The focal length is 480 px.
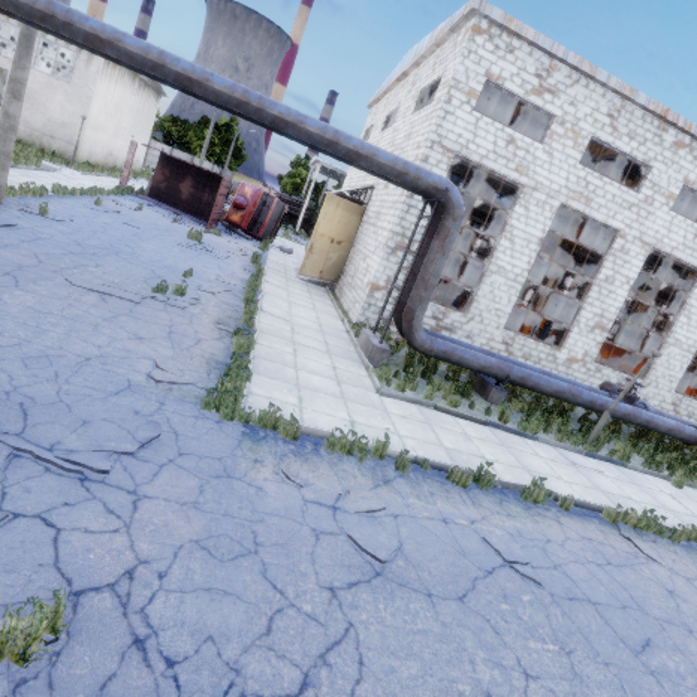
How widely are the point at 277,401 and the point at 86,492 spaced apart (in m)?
4.02

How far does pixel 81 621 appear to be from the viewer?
12.3 ft

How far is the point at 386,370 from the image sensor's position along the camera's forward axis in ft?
41.7

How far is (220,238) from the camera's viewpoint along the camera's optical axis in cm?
2634

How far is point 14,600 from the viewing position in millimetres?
3660

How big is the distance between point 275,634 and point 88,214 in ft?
62.1

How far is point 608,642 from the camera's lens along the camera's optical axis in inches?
223

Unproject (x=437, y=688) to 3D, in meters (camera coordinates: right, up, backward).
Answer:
(0.79, -2.96, -4.25)

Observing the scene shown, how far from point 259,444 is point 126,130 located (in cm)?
4289

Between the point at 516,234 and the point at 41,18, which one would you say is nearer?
the point at 41,18

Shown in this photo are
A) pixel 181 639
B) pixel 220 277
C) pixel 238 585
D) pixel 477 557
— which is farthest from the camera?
pixel 220 277

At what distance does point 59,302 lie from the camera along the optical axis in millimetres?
9377

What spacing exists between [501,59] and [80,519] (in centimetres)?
1733

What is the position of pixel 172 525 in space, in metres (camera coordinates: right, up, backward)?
(-1.75, -1.77, -4.97)

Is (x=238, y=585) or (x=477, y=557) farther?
(x=477, y=557)

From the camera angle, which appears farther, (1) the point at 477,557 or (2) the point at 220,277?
(2) the point at 220,277

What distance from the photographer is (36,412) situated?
585 cm

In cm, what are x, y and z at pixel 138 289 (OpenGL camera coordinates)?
(-514, 148, -1204)

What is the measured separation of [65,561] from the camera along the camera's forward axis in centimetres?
416

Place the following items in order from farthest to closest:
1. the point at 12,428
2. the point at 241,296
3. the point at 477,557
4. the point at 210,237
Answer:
the point at 210,237, the point at 241,296, the point at 477,557, the point at 12,428

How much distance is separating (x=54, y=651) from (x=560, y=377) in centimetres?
1524

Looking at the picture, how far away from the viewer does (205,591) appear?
437 centimetres

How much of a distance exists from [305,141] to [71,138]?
1150 inches
